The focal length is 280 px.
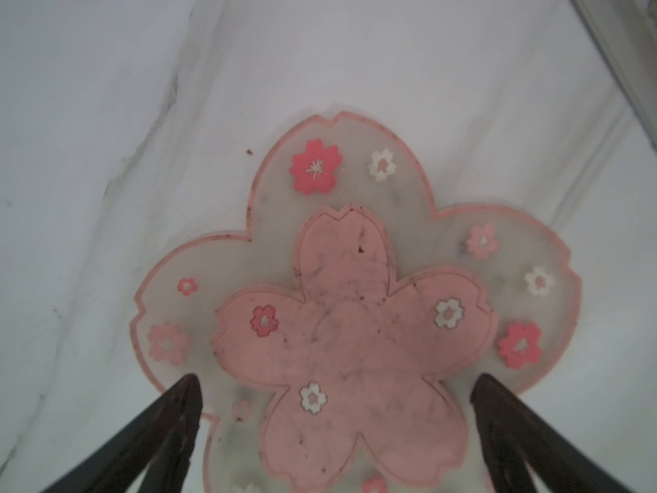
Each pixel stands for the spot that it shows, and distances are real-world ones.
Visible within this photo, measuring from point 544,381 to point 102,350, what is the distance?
165 mm

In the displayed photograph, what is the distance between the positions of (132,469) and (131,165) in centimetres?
9.0

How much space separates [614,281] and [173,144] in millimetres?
161

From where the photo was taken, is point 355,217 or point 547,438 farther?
point 355,217

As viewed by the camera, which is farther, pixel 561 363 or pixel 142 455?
pixel 561 363

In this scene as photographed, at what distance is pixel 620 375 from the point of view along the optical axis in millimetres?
96

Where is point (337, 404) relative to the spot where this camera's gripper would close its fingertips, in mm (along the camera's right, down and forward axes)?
(3, 8, 8)

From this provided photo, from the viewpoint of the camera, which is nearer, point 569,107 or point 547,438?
point 547,438

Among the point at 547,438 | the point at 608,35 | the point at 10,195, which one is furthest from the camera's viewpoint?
the point at 10,195

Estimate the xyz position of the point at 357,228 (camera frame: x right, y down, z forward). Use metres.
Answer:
(0.010, -0.006, 0.097)

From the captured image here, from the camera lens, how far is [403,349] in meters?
0.100

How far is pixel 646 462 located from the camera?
9.8 centimetres

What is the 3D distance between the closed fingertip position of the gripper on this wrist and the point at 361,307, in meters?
0.028

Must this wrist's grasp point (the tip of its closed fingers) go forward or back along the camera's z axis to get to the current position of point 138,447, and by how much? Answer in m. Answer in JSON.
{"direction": "back", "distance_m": 0.027}

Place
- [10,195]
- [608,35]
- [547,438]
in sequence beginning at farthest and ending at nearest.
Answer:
[10,195]
[608,35]
[547,438]

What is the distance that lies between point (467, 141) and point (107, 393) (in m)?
0.162

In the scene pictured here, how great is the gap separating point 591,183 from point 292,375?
0.396ft

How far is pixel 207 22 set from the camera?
9.6 centimetres

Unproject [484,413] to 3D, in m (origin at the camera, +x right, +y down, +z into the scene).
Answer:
(0.050, 0.050, 0.090)

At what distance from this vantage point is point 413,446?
0.341 ft

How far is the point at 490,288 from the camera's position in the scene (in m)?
0.095

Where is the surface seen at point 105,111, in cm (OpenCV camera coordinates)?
(-8.3, -4.7, 10.2)

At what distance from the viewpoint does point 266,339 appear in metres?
0.104

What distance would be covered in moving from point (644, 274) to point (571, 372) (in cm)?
3.9

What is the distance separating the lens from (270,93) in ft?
0.316

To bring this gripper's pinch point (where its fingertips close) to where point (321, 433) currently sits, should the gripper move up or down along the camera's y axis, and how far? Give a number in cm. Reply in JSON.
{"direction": "down", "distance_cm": 1.9}

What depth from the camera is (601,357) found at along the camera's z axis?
9.6cm
